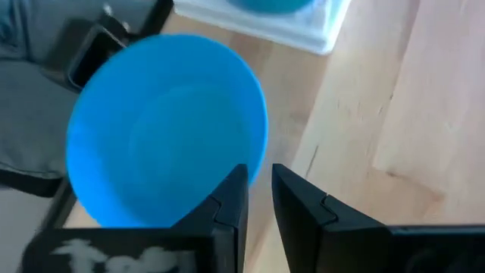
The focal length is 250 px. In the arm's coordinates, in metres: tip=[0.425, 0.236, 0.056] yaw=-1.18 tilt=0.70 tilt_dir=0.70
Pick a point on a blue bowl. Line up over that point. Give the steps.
Blue bowl: pixel (169, 120)
Going straight down, the gripper lands at: (278, 188)
Gap right in the image: about -0.075 m
Gap up in the image: about 0.048 m
Image right, in the arm's axes = (cos(yaw), sin(yaw)) = (cos(-1.18), sin(-1.18)) = (0.381, -0.925)
Image up, in the arm's axes = (-sin(yaw), cos(yaw)) = (0.925, 0.381)
Move = gap right * image right + gap up * image up = -0.075 * (0.381, -0.925) + 0.048 * (0.925, 0.381) = (0.016, 0.088) m
Target = tip + move = (0.425, 0.236) + (0.016, 0.088) = (0.441, 0.324) m
Length of the move = sqrt(0.016^2 + 0.088^2) = 0.089 m
Already lined up (within 0.02 m)? 0.089 >= 0.02, so no
